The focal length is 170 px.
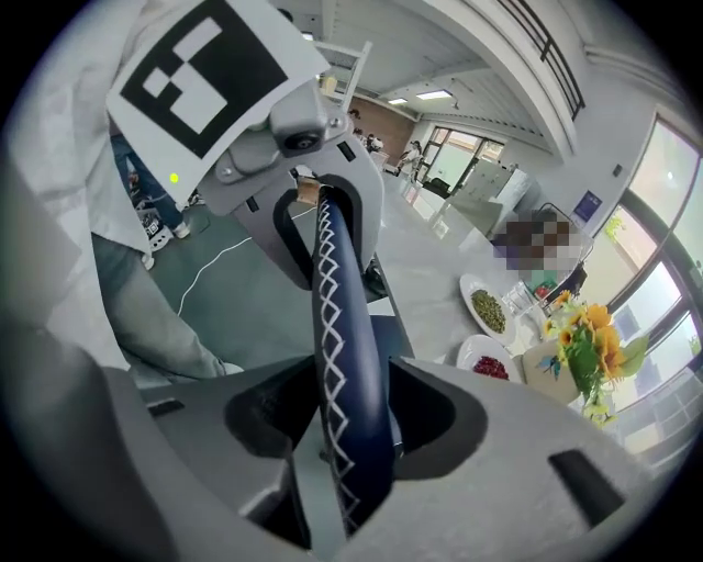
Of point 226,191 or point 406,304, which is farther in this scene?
point 406,304

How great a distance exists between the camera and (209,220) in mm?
1168

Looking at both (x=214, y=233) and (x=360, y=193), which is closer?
(x=360, y=193)

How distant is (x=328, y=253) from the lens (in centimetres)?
9.5

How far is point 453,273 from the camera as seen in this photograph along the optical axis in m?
0.297

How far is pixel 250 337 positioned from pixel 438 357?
88.9 centimetres

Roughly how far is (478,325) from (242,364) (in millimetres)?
917

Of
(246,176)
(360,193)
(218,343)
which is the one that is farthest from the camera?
(218,343)

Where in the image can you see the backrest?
[341, 319]

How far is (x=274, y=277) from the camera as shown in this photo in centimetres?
104.0

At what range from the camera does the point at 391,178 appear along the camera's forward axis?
75.7 centimetres

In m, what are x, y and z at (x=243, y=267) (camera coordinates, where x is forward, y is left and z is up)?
(1.004, 0.745, 0.054)

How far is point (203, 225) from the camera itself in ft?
3.629

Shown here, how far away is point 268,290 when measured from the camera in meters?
0.964

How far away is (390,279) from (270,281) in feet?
3.210

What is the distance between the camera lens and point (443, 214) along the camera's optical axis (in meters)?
0.609

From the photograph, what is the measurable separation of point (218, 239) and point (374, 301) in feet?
4.230

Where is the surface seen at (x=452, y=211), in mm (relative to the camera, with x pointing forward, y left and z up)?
(744, -505, 327)
